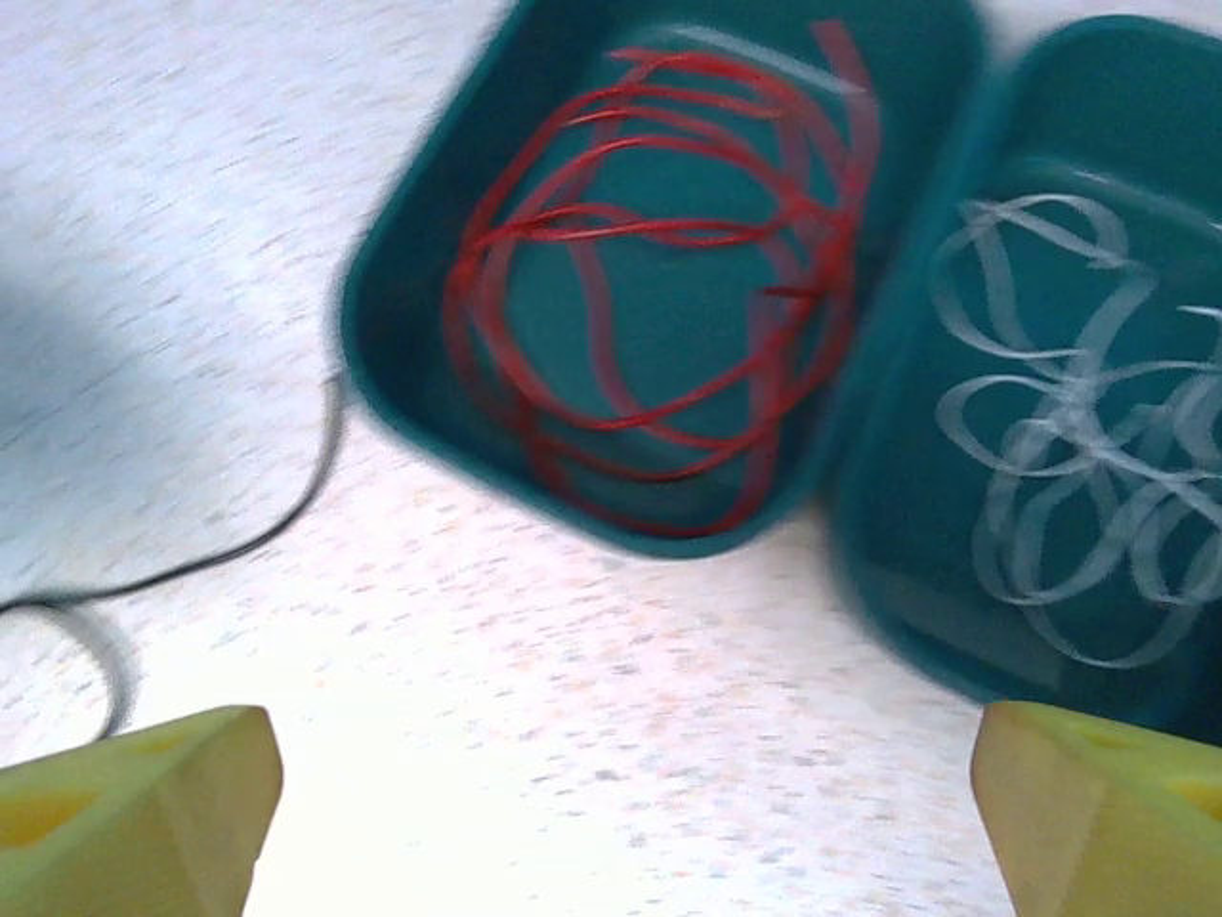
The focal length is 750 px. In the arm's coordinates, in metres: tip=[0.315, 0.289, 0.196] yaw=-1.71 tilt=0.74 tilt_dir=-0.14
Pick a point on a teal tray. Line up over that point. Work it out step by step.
Teal tray: at (923, 46)
Where the gripper would land: (624, 705)
Error right in the picture ≈ 0.116 m
Error up in the picture ≈ 0.239 m
Picture right, in the arm's axes = (cos(yaw), sin(yaw)) = (cos(-1.71), sin(-1.71)) = (-0.139, -0.990)
Picture up, in the arm's axes = (-sin(yaw), cos(yaw)) = (0.990, -0.139)
Move = error right · picture right + error up · picture up = 0.116 · (-0.139, -0.990) + 0.239 · (0.990, -0.139) = (0.220, -0.148) m
New position = tip + move = (0.315, 0.289) + (0.220, -0.148) = (0.535, 0.141) m
Length of the move = √(0.220² + (-0.148)²) = 0.265 m
Lined up before the move (within 0.02 m)? 0.265 ≥ 0.02, so no
